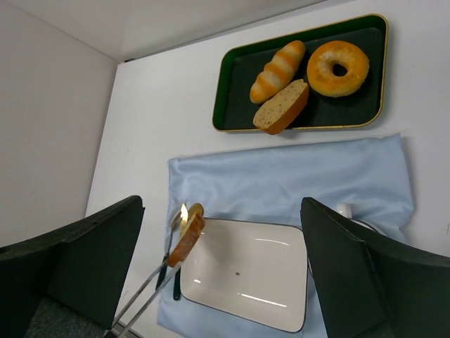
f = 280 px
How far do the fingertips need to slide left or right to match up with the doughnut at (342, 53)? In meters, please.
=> right 0.173 meters
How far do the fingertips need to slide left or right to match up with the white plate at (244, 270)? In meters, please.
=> right 0.028 meters
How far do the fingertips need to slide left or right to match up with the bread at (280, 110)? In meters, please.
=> right 0.083 meters
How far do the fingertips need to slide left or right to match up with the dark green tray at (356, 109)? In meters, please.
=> right 0.197 meters
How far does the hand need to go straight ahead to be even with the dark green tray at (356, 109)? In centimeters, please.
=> about 26.0 centimeters
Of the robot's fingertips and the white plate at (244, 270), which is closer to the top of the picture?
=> the robot's fingertips
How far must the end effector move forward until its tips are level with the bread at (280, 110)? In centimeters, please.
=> about 27.8 centimeters
